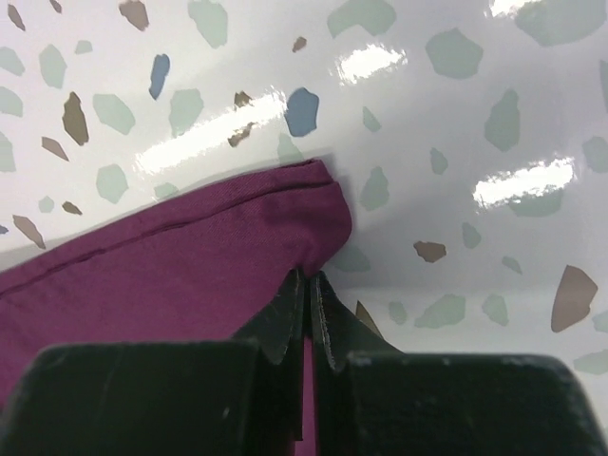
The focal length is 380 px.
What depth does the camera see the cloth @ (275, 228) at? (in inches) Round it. approximately 6 in
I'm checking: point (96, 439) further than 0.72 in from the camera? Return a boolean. true
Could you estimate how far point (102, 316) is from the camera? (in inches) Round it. approximately 8 in
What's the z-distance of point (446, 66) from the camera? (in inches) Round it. approximately 4 in
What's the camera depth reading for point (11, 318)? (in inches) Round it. approximately 8 in
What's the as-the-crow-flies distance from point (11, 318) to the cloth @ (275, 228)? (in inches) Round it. approximately 7 in
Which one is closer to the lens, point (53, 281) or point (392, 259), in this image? point (392, 259)
